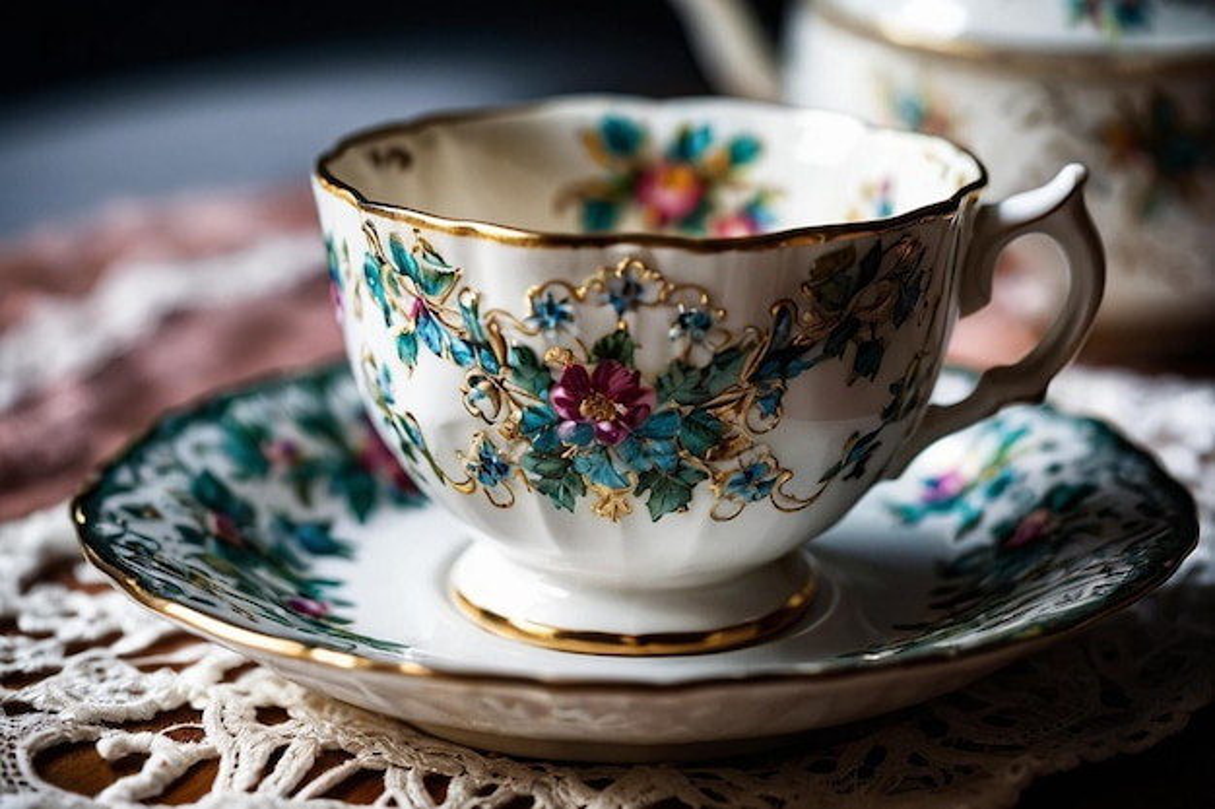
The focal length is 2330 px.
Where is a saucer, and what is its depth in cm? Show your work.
Pixel: (398, 645)
Edge pixels: (88, 551), (1159, 582)
Size in pixels = sqrt((1159 - 88)**2 + (582 - 551)**2) = 1071 px
Real size ~ 14.4 cm
Distance from the camera = focal length * real size / size in pixels = 2330 * 14.4 / 1071 = 31.3 cm
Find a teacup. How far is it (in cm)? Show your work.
Pixel: (668, 342)
Edge pixels: (360, 383), (1099, 290)
Size in pixels = sqrt((1099 - 360)**2 + (383 - 290)**2) = 745 px
Real size ~ 9.3 cm
Distance from the camera = focal length * real size / size in pixels = 2330 * 9.3 / 745 = 29.1 cm
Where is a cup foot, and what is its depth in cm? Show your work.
Pixel: (627, 606)
Edge pixels: (457, 602), (806, 610)
Size in pixels = sqrt((806 - 457)**2 + (610 - 602)**2) = 349 px
Real size ~ 4.5 cm
Distance from the camera = focal length * real size / size in pixels = 2330 * 4.5 / 349 = 30.0 cm
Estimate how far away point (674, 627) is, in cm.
30.0
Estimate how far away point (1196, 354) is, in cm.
42.7
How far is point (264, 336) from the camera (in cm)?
43.9
